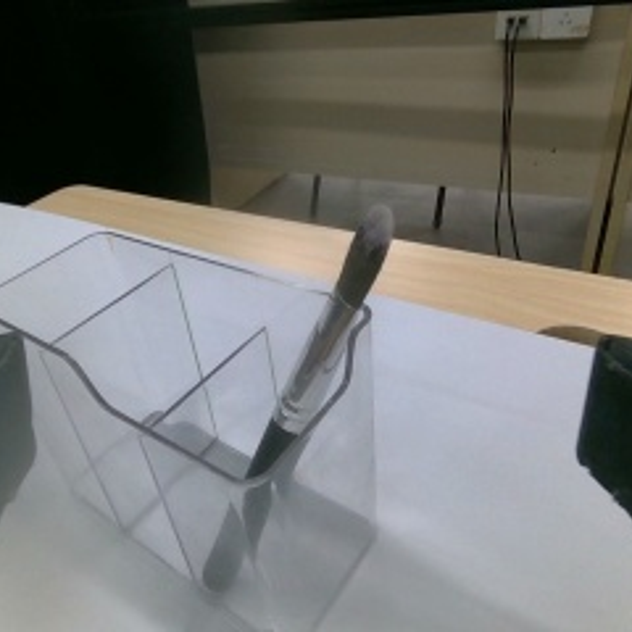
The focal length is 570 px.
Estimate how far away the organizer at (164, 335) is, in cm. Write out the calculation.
Physical size ≈ 15.5 cm
Edges: (43, 260), (373, 522)
Size in the image = √((373 − 43)² + (522 − 260)²) = 421 px
Depth = focal length × physical size ÷ size in the image = 570 × 15.5 ÷ 421 = 21.0 cm
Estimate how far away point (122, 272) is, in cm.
23.4
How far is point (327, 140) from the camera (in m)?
1.530
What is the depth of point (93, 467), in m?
0.206
